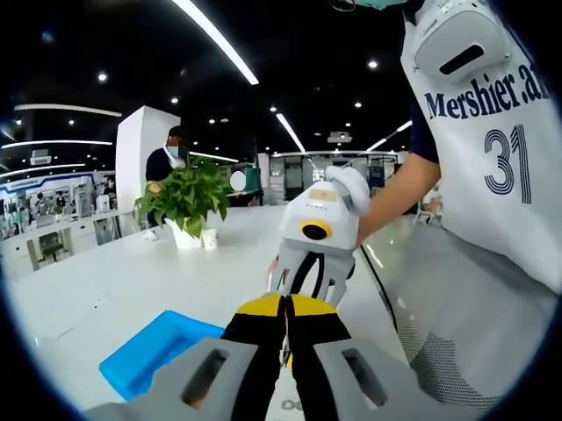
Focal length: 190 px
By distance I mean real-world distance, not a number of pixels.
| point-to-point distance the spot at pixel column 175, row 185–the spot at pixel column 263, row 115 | 12.8 feet |
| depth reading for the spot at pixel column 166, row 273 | 1.4 feet |
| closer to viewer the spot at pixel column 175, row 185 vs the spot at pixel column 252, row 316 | the spot at pixel column 252, row 316 |
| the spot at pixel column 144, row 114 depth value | 7.1 feet |
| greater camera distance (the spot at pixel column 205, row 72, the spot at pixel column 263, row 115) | the spot at pixel column 263, row 115 |
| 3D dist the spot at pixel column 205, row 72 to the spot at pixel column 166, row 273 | 9.8 feet |
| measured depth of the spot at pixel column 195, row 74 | 6.7 feet |
